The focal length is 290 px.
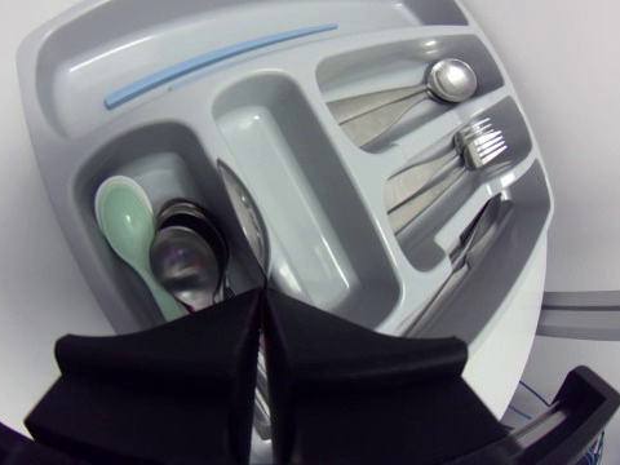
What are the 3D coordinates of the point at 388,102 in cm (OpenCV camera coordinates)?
(6.0, -9.4, 19.6)

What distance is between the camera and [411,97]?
20.8cm

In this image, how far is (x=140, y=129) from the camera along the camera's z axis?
96mm

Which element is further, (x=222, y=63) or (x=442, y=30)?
(x=442, y=30)

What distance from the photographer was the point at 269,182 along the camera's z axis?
145 millimetres

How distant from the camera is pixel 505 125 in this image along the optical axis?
231mm

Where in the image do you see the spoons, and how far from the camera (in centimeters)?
(181, 252), 11.4 centimeters

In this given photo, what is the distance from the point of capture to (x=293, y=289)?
117 mm

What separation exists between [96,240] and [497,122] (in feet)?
1.086

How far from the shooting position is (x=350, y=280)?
15.7cm

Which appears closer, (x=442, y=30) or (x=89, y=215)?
(x=89, y=215)

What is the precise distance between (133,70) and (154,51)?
0.018 metres

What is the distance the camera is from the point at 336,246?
154 mm

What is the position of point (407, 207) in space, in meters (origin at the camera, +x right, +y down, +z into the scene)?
(0.068, -0.017, 0.196)

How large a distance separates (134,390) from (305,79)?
130 mm

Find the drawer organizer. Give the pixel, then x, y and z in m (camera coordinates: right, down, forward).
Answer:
(297, 194), at (-0.006, -0.019, 0.150)

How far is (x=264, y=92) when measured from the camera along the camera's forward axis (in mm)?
126

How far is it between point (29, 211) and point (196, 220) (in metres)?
0.095
